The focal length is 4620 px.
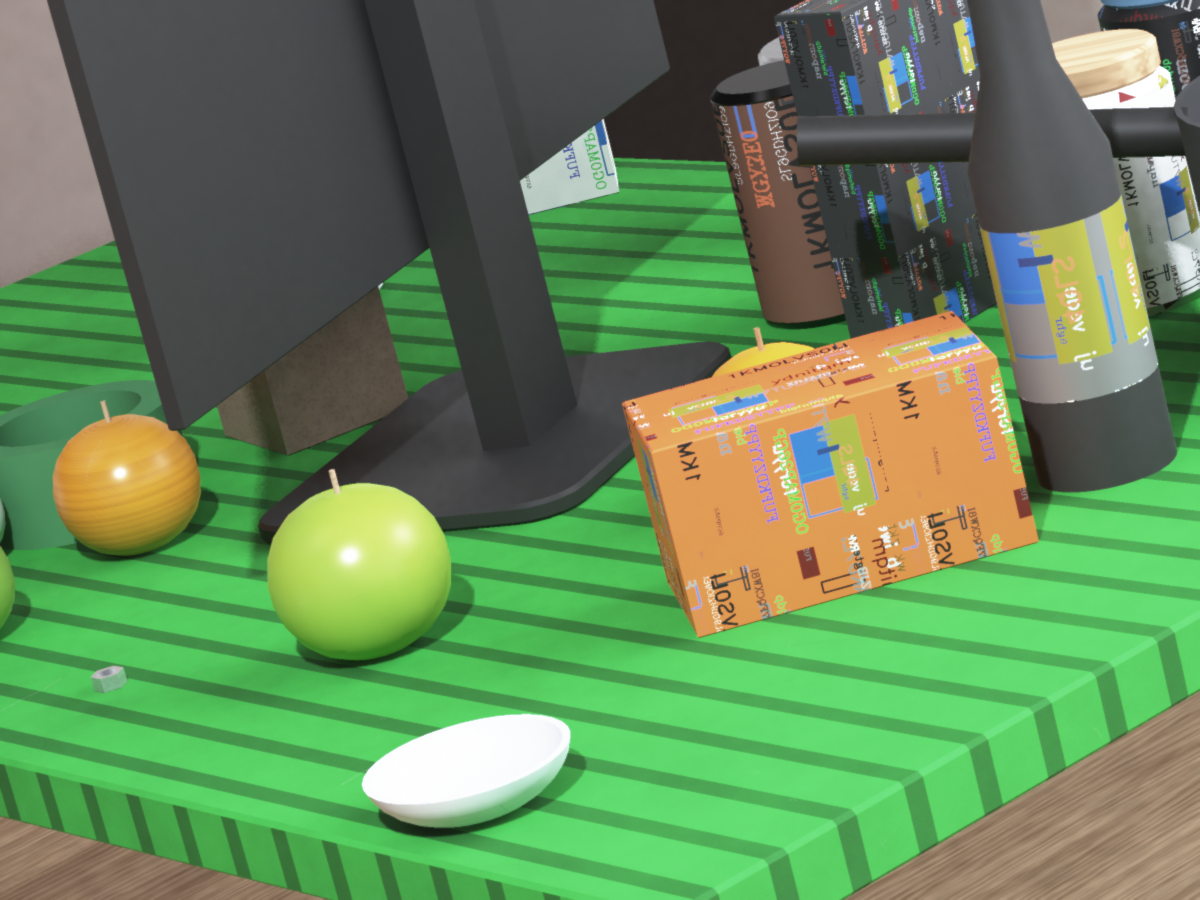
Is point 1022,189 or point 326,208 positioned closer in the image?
point 1022,189

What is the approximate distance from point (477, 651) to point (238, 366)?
0.558 ft

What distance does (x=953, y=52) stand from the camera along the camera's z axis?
220.3cm

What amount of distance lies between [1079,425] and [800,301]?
362 mm

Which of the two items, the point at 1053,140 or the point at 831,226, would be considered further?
the point at 831,226

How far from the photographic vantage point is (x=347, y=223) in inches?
81.88

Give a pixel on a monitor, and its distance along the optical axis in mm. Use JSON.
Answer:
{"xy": [349, 184], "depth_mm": 2084}

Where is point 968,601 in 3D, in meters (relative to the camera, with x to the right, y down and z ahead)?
(0.146, 0.060, 1.837)

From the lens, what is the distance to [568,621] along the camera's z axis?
193.4 cm

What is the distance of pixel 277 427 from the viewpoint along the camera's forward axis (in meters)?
2.28

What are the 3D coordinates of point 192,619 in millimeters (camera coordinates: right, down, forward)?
(-182, 76, 2065)

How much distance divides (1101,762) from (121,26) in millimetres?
1990

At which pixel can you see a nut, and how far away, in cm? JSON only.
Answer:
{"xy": [108, 679], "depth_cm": 199.3}

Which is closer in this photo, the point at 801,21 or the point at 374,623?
the point at 374,623

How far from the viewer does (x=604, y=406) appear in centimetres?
219.2

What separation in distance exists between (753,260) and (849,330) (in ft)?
0.28

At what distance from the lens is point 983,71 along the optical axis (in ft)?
6.24

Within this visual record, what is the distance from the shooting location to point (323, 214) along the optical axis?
6.764 ft

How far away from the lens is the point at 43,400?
230.7cm
